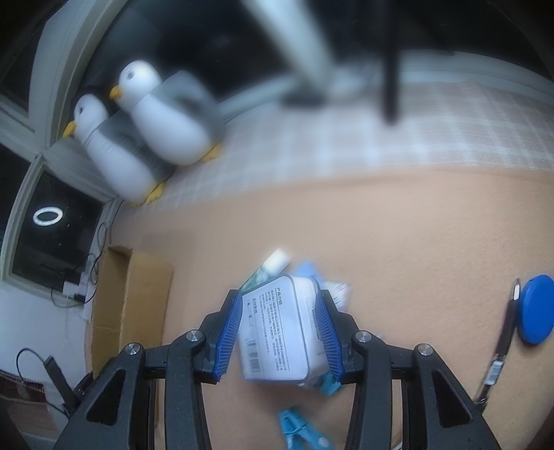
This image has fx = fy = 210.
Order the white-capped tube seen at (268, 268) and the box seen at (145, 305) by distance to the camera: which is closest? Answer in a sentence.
From the camera's viewpoint, the closer of the white-capped tube seen at (268, 268) and the box seen at (145, 305) is the white-capped tube.

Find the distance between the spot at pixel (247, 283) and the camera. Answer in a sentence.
Along the camera's viewing axis, the spot at pixel (247, 283) is 0.177 meters out.

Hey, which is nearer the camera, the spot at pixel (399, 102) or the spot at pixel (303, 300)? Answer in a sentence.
Of the spot at pixel (399, 102) and the spot at pixel (303, 300), nearest the camera position is the spot at pixel (303, 300).

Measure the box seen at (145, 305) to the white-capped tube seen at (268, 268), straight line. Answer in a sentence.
The distance separating the box seen at (145, 305) and the white-capped tube seen at (268, 268) is roughly 0.168 meters.

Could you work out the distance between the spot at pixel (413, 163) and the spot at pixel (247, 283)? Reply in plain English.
Straight-line distance, the spot at pixel (413, 163) to the spot at pixel (247, 283): 0.181 meters.

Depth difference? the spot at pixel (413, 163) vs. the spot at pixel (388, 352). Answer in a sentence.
The depth gap between the spot at pixel (388, 352) and the farther spot at pixel (413, 163) is 0.091 meters.

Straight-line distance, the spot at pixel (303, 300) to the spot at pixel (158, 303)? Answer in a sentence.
The estimated distance from the spot at pixel (158, 303) to the spot at pixel (303, 300) is 0.212 meters.

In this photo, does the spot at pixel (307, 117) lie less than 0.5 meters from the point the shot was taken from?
yes

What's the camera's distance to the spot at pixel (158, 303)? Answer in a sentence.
The spot at pixel (158, 303) has a depth from the camera of 0.233 meters.

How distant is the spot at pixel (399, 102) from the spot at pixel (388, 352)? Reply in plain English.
Straight-line distance, the spot at pixel (388, 352) to the spot at pixel (399, 102): 0.249 meters.

